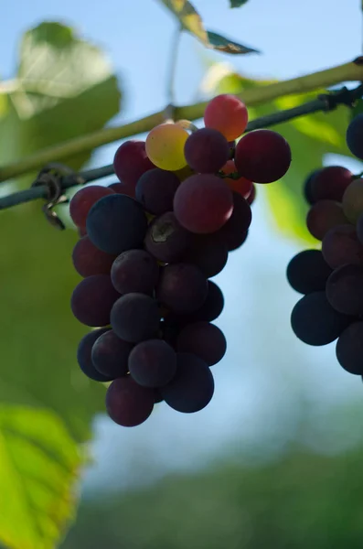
the ripe dark grape at (116, 224) observed depth	27.0 cm.
depth of the red grape at (203, 203)	26.0 cm.
the grape bunch at (166, 257) depth from viewpoint	27.0 cm.
